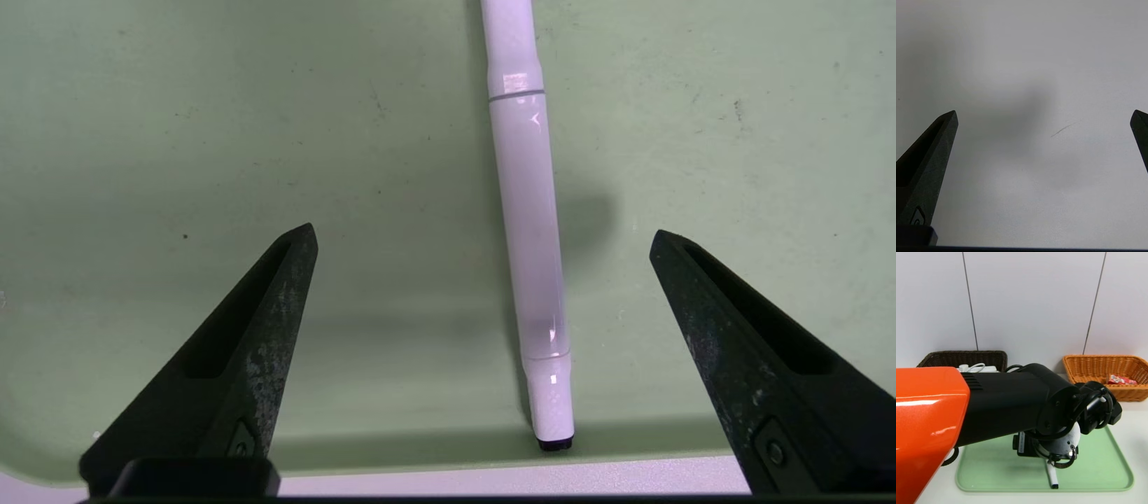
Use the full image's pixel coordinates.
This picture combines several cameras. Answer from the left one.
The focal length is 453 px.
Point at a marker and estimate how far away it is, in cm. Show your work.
Location: (528, 231)
Edge pixels: (505, 226), (557, 220)
Size in pixels = sqrt((557 - 505)**2 + (226 - 220)**2) = 52 px
Actual size ~ 1.6 cm
Distance = focal length * actual size / size in pixels = 453 * 1.6 / 52 = 13.9 cm
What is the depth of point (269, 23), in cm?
13.6
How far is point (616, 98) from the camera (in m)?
0.139
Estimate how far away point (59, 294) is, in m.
0.157
